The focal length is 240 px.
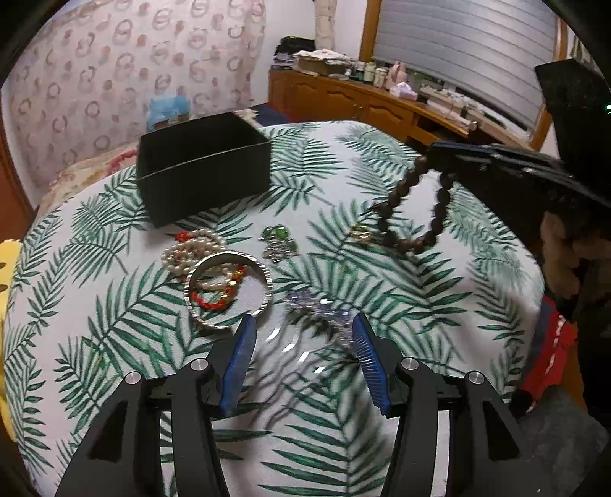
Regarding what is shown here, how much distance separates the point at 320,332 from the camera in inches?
5.87

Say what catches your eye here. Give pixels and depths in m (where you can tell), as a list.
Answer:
- green brooch (279, 239): 0.195 m
- wooden bead bracelet (411, 214)
- silver bangle (228, 289)
- pearl strand (191, 249)

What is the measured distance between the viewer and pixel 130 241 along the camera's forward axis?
0.18 m

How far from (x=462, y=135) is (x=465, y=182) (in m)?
1.14

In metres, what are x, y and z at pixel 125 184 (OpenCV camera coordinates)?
(-0.236, -0.099, 0.231)

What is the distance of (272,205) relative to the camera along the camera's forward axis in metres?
0.22

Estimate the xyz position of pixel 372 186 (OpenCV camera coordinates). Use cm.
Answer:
(8.2, -8.9, 26.7)

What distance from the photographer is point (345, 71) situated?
1.33 metres

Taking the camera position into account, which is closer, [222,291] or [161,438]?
[161,438]

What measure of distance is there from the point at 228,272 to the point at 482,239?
29.4 cm

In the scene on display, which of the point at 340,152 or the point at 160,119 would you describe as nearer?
the point at 340,152

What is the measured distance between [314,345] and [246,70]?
90.01 inches

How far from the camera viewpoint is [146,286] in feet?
0.50

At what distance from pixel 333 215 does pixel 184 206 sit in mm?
142

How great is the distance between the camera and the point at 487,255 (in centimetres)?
21.9

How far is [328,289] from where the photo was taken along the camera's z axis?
0.560 feet

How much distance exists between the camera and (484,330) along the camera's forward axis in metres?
0.16
